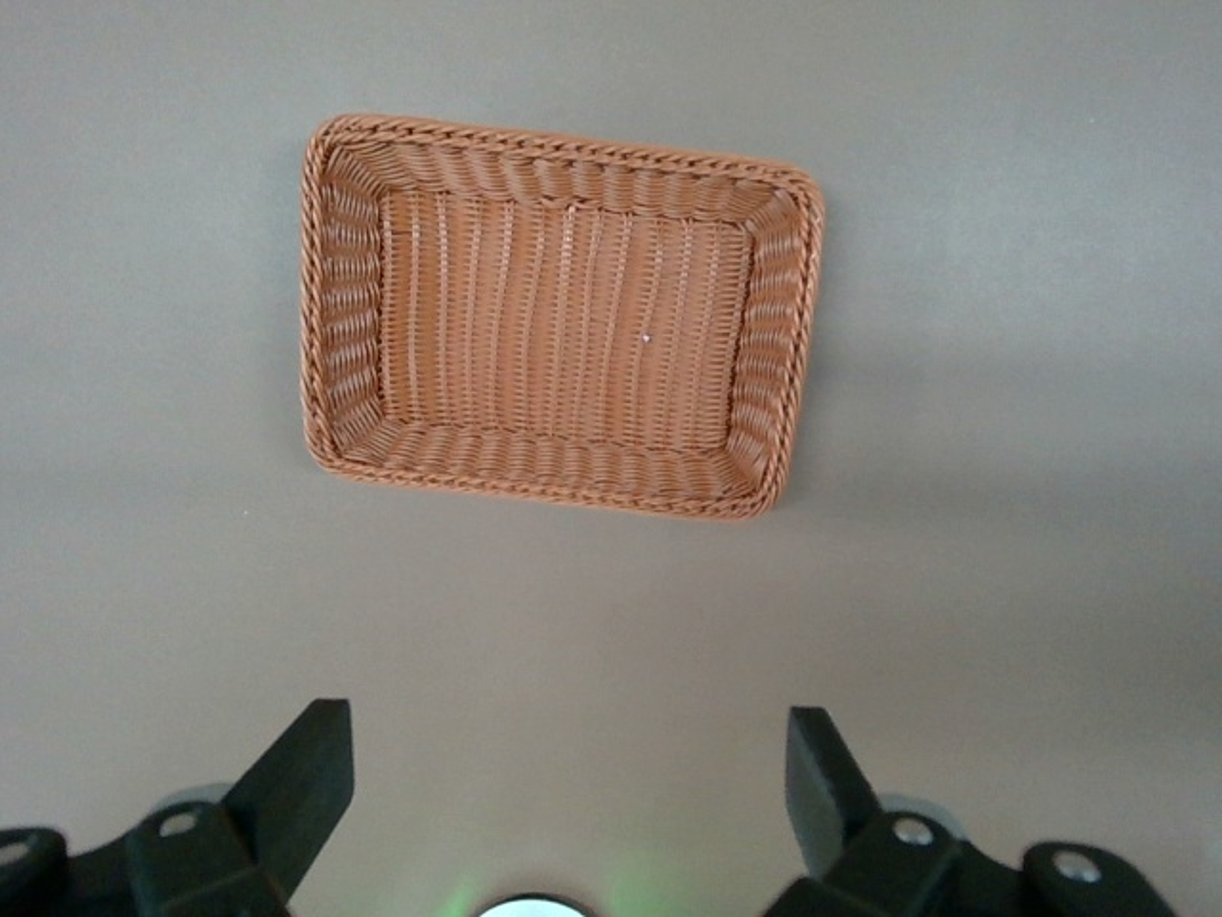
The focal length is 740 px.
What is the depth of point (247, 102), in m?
0.53
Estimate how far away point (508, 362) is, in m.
0.57
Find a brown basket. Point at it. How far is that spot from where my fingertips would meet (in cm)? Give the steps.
Where the fingertips would meet: pixel (570, 746), depth ≈ 16.4 cm
Brown basket: pixel (545, 316), depth ≈ 55.9 cm
Ahead = object depth - fingertip depth = 55.9 - 16.4 = 39.5 cm
Right of the fingertips ≈ -4.4 cm
Down from the fingertips ≈ -17.6 cm
Straight-line distance = √(ahead² + right² + down²) = √(39.5² + (-4.4)² + (-17.6)²) = 43.5 cm
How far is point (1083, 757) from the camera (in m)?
0.66
